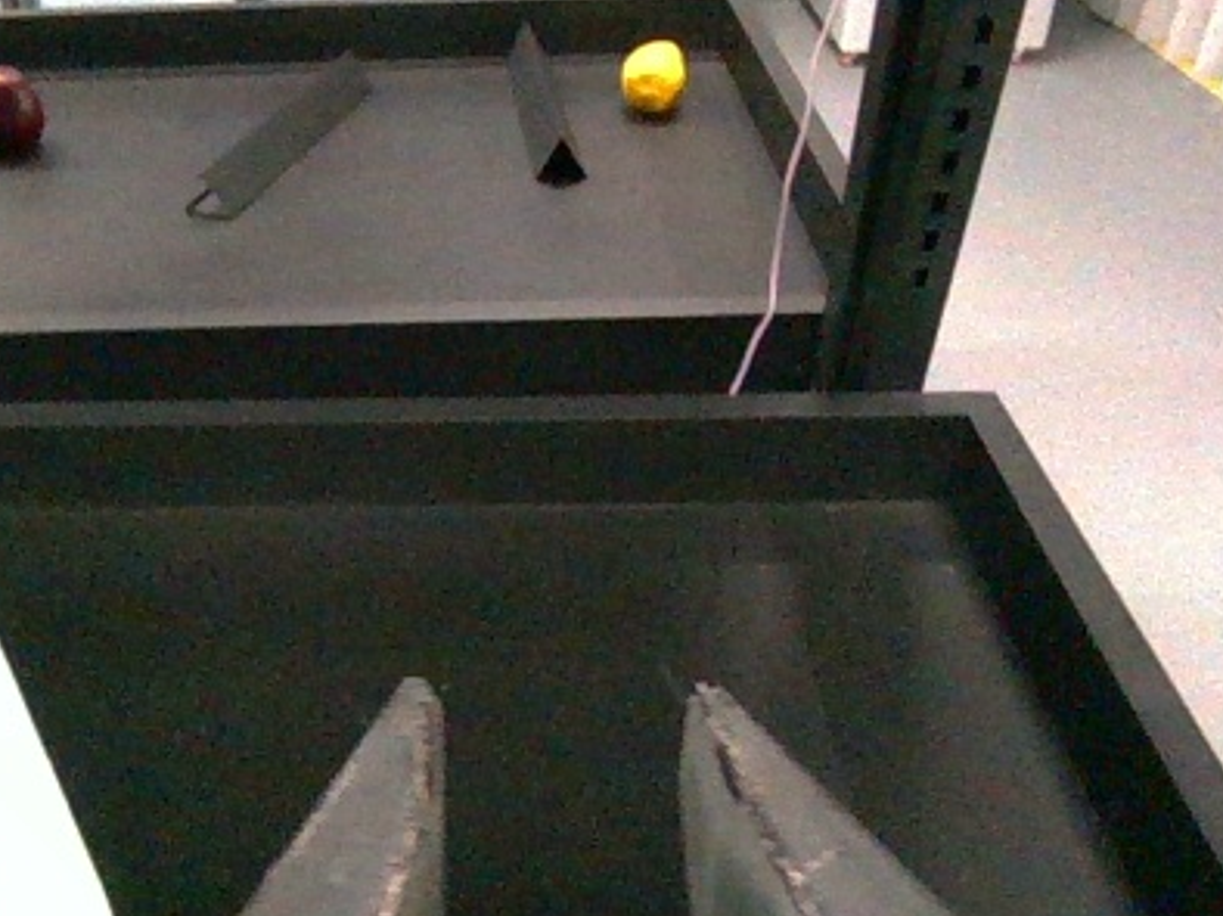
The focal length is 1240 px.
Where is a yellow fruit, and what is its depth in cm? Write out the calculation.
Position in the image: (650, 72)
Edges: (653, 41), (653, 119)
Apparent size = 119 - 41 = 78 px
Physical size ≈ 8.3 cm
Distance = focal length × physical size / apparent size = 1240 × 8.3 / 78 = 131.9 cm
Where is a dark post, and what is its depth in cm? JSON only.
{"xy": [963, 38], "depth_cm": 65.7}
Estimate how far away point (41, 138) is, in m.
1.32
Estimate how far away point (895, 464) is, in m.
0.79
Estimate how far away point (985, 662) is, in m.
0.70
